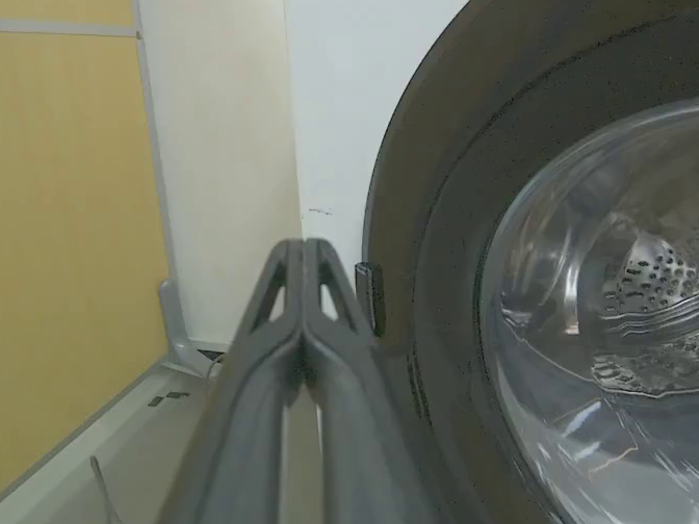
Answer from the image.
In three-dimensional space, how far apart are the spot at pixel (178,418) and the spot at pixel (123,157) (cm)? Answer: 56.1cm
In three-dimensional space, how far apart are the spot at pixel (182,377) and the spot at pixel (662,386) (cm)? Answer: 104.3cm
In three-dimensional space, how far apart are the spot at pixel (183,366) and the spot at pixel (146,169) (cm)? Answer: 47.2cm
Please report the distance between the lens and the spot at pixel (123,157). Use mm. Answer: 973mm
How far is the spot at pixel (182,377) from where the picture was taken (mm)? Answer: 1239mm
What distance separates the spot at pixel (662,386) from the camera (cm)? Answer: 46.9cm
